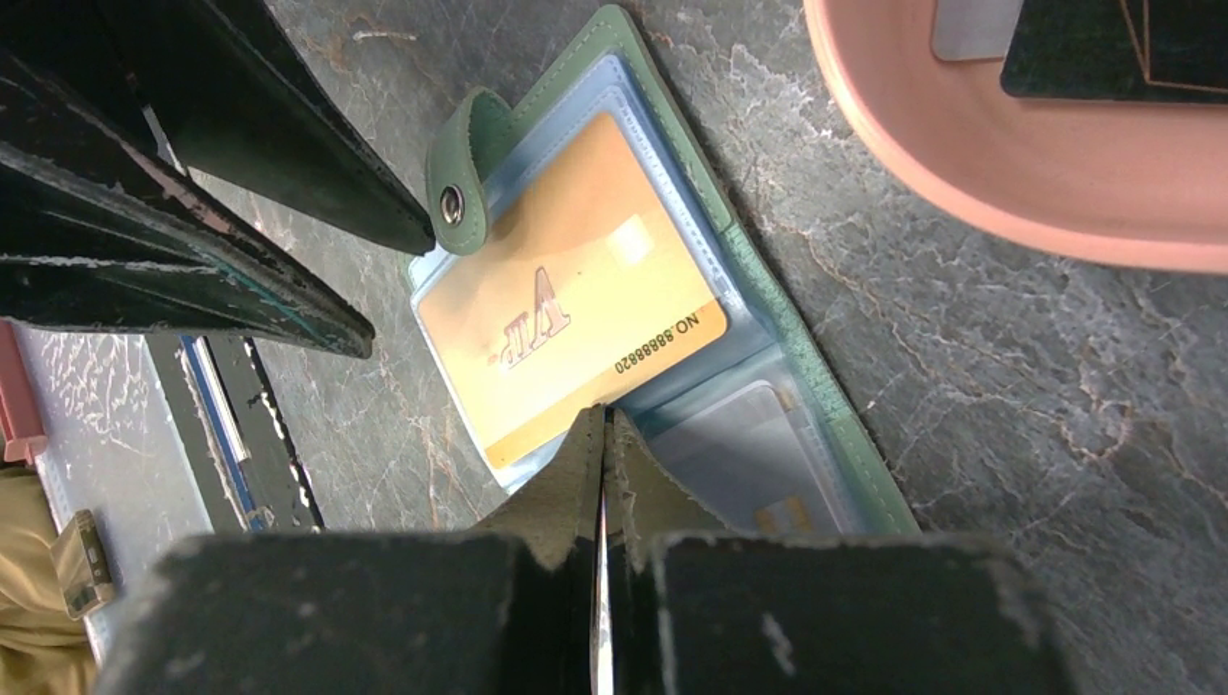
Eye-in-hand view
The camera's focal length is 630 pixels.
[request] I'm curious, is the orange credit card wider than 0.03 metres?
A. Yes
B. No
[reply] A.
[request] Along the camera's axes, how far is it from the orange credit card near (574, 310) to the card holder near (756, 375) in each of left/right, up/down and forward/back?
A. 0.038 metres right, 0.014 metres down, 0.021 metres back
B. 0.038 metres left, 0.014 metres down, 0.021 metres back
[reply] A.
